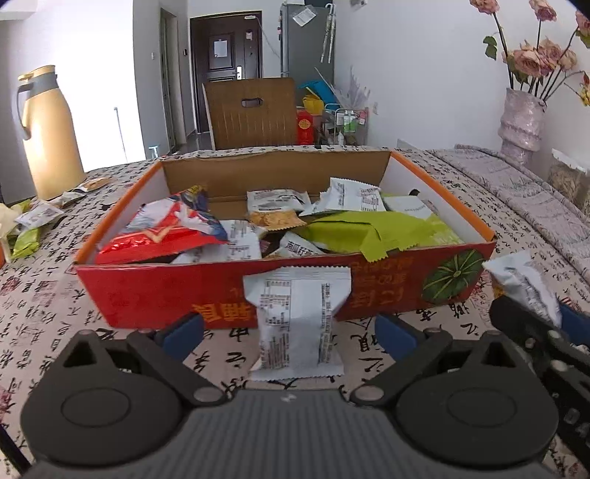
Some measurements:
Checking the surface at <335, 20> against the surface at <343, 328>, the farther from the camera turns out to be the surface at <335, 20>.
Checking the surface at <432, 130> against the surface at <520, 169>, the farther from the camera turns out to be the surface at <432, 130>.
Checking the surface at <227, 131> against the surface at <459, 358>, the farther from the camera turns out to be the surface at <227, 131>.
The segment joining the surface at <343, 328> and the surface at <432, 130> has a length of 1.25 metres.
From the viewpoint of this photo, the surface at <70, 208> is 0.39 metres away.
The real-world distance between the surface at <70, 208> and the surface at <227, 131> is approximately 0.77 metres.
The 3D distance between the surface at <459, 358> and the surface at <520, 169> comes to 0.70 metres.
